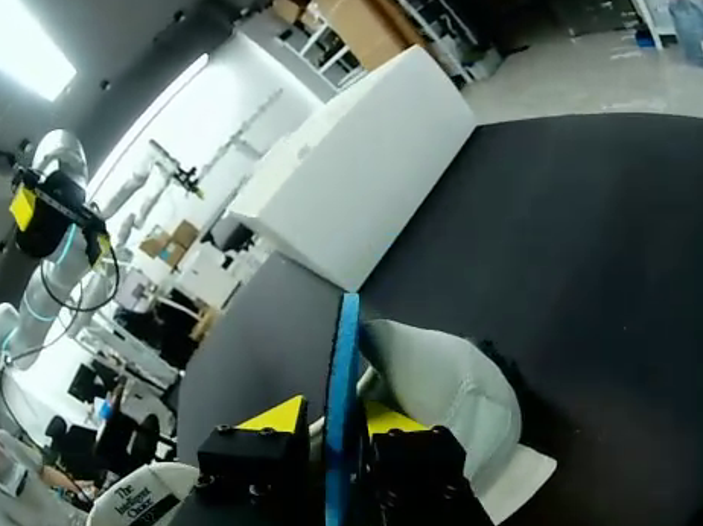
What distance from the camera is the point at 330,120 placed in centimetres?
59.9

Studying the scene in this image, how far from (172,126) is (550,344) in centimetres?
475.8

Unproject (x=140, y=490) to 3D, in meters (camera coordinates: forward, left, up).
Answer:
(0.095, 0.094, -0.102)

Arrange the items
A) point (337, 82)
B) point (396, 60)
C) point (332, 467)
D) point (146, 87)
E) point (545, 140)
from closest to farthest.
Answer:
point (332, 467)
point (545, 140)
point (396, 60)
point (146, 87)
point (337, 82)

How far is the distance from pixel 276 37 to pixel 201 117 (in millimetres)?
1734

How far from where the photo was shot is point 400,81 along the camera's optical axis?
33.5 cm

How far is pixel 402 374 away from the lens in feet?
0.345

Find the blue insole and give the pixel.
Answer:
(346, 399)

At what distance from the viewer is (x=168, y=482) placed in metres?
0.102

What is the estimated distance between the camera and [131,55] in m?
2.930

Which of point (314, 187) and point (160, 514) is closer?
point (160, 514)

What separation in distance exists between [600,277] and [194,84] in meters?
4.961

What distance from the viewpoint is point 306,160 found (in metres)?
0.303

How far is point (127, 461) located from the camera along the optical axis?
155.1cm

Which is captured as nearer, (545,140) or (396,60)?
(545,140)

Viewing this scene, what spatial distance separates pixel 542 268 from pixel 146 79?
5097 mm

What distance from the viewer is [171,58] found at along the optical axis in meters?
3.431

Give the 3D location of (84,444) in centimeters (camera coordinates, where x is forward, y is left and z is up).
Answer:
(142.4, 190.5, -127.3)
